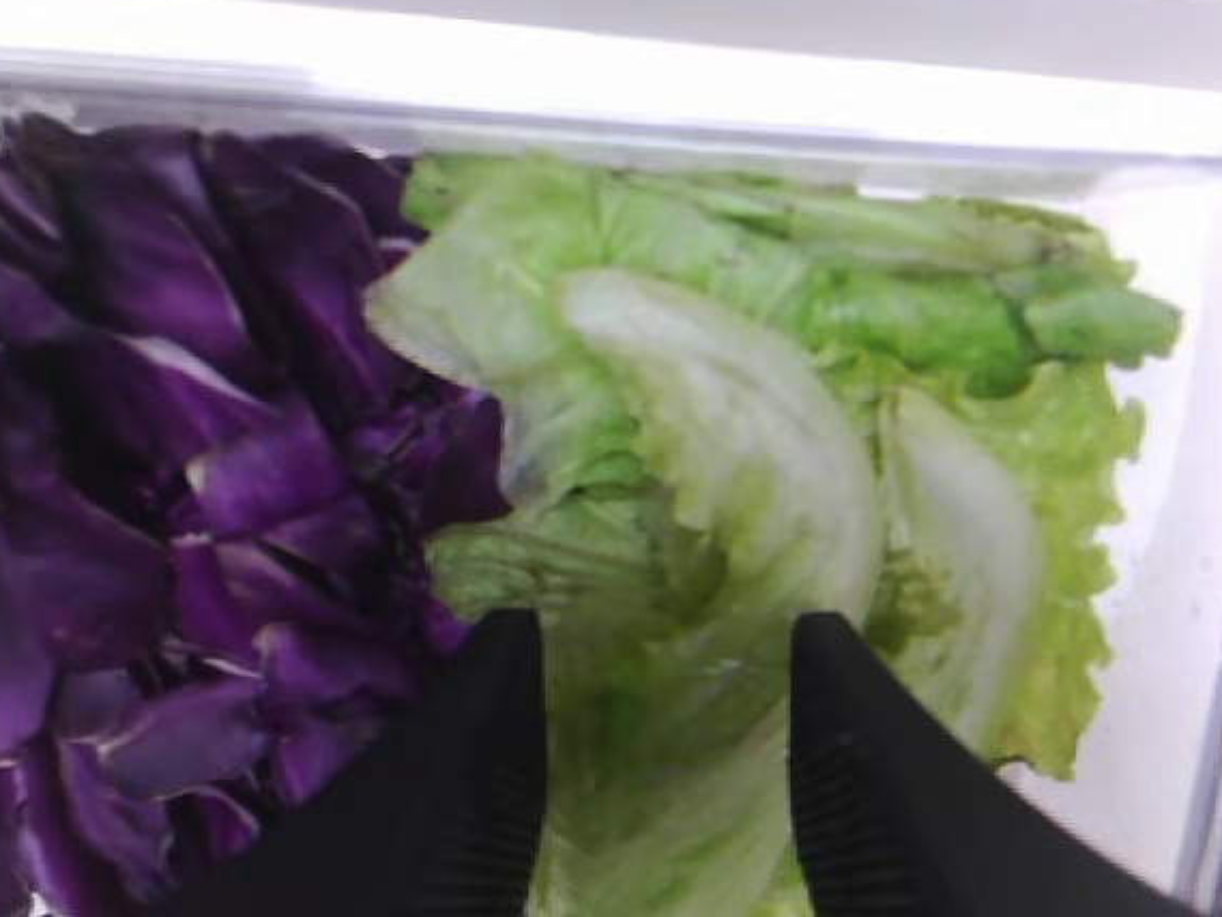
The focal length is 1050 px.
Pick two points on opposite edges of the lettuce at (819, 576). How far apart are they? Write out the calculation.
Real span: about 8.6 cm
Edges: (436, 541), (1097, 602)
Span in pixels = sqrt((1097 - 436)^2 + (602 - 541)^2) = 664 px
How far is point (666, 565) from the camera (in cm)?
13.0
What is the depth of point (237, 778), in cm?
15.9
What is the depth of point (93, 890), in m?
0.154
